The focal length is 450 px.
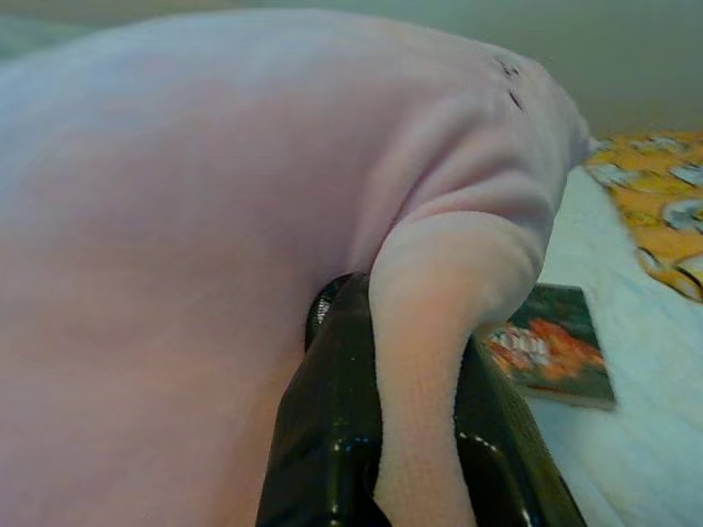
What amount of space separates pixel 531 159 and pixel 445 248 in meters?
0.062

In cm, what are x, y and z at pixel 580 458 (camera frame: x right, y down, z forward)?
(20.9, 18.0, 40.7)

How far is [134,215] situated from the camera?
0.292 ft

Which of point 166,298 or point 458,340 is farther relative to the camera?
point 166,298

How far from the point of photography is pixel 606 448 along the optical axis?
0.411m

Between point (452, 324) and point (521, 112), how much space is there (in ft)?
0.313

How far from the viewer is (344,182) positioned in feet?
0.349

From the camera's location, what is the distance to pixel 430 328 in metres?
0.063

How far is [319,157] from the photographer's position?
10.5 centimetres

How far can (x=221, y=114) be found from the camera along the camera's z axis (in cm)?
9.8

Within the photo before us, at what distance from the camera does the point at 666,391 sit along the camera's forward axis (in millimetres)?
469

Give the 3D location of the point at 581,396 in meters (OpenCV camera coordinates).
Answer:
(0.237, 0.140, 0.460)

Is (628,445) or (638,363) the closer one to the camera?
(628,445)

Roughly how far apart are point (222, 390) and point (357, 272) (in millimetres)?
35

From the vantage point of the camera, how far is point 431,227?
8.9 cm

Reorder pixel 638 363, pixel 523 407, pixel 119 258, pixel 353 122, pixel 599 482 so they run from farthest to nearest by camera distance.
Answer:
pixel 638 363 > pixel 599 482 > pixel 353 122 > pixel 119 258 > pixel 523 407

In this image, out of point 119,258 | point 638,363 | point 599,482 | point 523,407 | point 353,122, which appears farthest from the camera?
point 638,363

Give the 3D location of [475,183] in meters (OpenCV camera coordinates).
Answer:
(0.031, -0.019, 0.111)

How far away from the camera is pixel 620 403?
1.489 feet

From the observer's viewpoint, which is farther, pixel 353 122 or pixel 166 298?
pixel 353 122

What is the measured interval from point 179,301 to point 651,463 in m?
0.462

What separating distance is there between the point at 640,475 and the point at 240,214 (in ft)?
1.466
